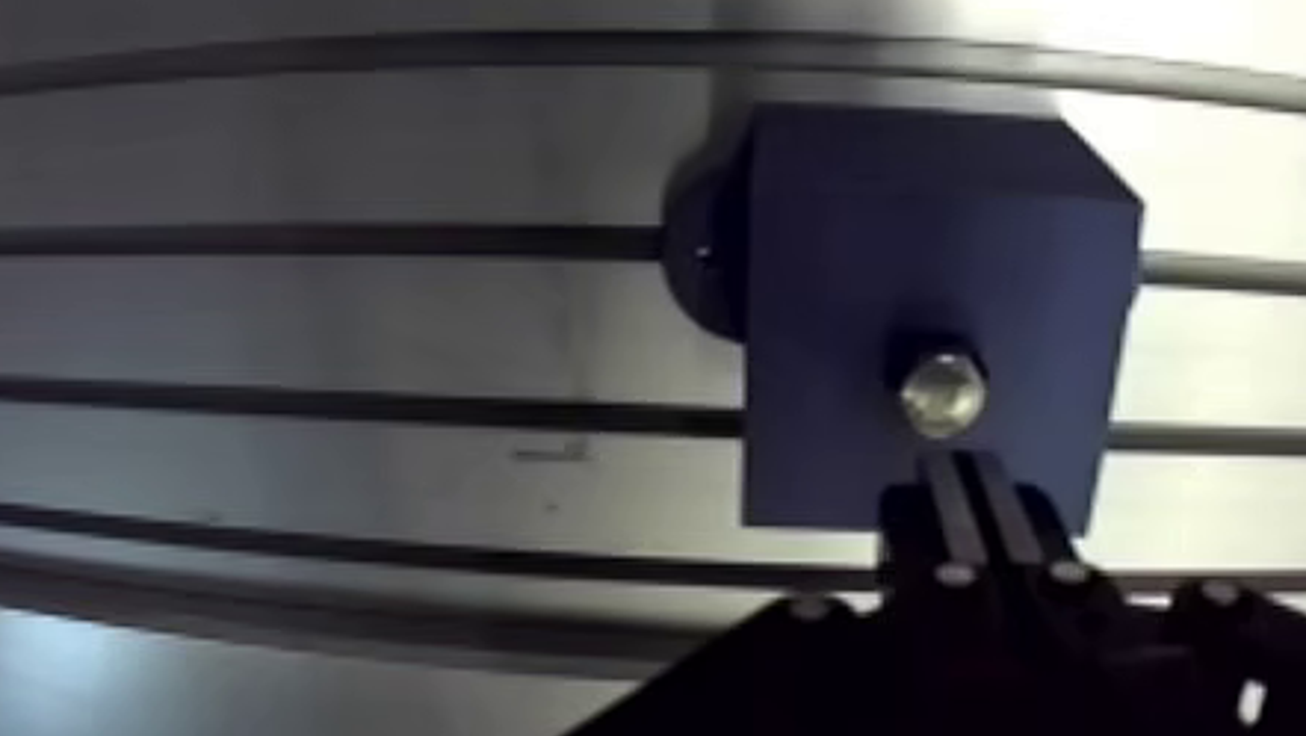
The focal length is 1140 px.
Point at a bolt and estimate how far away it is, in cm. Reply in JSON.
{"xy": [941, 391], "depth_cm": 21.1}
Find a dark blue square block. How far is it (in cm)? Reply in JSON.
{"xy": [941, 223], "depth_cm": 20.5}
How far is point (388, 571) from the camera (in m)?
0.334
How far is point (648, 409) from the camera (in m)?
0.310
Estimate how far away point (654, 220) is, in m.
0.279
